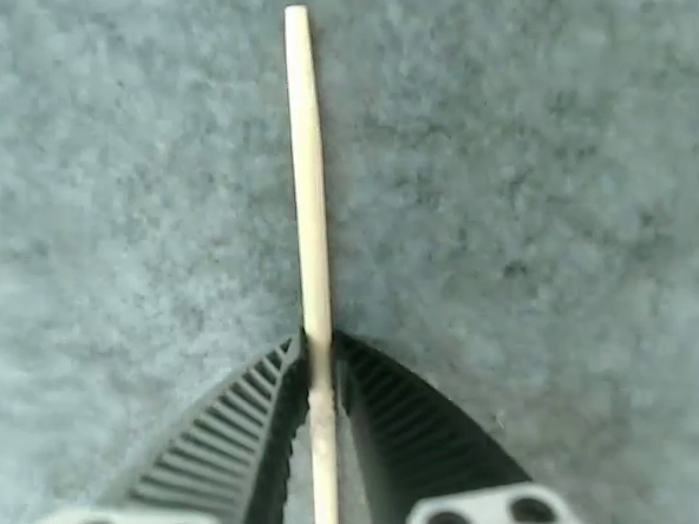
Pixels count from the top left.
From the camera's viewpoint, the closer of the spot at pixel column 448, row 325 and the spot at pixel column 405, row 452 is the spot at pixel column 405, row 452.
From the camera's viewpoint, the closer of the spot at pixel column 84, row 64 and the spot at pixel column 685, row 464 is the spot at pixel column 84, row 64.
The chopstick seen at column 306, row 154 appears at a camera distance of 10.6 centimetres.
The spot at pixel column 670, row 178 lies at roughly 11.0 centimetres from the camera.
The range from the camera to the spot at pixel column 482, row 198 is 11.1 centimetres.
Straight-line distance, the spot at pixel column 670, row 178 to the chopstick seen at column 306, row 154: 7.5 centimetres.
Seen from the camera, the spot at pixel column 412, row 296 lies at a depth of 11.7 centimetres.
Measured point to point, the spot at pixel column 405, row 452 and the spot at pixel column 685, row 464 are 8.8 centimetres apart.
